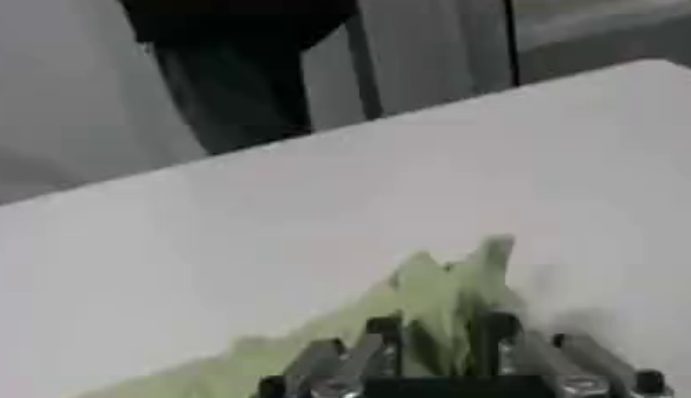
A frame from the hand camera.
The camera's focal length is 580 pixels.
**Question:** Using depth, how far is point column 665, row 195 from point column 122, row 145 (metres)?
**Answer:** Approx. 1.83 meters.

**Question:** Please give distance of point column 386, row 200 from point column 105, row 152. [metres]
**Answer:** Approx. 1.69 meters.

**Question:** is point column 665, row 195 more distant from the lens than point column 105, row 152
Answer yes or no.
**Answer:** No.

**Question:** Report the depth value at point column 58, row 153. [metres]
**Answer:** Approx. 1.95 meters.

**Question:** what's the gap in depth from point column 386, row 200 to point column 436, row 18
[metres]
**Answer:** Approx. 1.35 meters.

